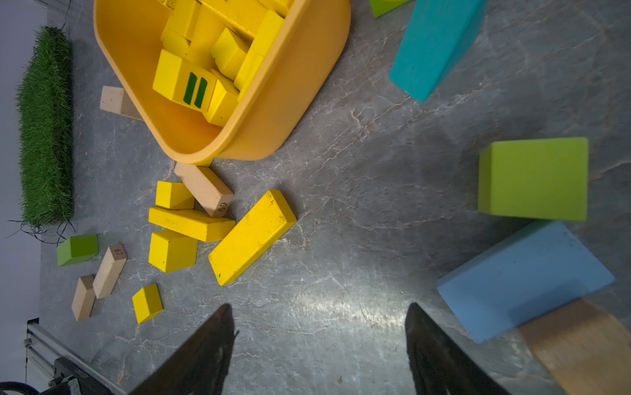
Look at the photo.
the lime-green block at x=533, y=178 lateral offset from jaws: right: 9 cm
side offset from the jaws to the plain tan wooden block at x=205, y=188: left: 11 cm
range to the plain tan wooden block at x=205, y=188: 21 cm
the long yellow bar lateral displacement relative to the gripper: left: 5 cm
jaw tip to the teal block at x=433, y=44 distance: 14 cm
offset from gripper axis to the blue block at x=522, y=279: right: 9 cm and up: 1 cm
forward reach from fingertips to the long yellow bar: 8 cm
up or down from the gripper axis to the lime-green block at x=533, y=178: up
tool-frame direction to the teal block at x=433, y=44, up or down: up
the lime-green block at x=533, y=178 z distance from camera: 9 cm
